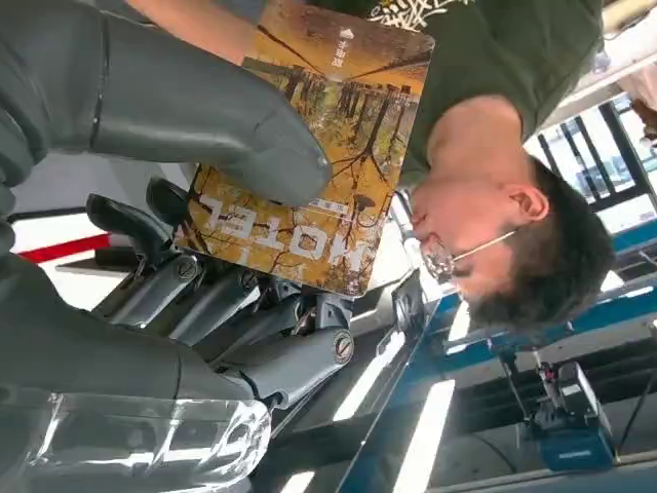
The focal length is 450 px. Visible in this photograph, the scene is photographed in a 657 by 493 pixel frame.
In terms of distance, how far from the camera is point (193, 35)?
558 millimetres

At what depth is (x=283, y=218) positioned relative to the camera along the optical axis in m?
0.123

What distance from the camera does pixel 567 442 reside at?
1.752 metres

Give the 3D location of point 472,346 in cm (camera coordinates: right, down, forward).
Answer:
(137.1, 95.7, 424.1)

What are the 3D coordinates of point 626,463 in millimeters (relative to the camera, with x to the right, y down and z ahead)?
(1180, 862, 1756)

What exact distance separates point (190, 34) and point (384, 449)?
3.106m

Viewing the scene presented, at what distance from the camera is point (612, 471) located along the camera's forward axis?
175.6 centimetres

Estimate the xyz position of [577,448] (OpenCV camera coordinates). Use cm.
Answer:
(96.7, 78.7, 172.3)

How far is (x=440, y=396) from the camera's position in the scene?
3.280 meters

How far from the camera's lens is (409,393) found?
148.05 inches

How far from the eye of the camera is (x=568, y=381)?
185.5cm

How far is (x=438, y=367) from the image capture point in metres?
4.208

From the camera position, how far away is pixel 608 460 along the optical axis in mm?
1685
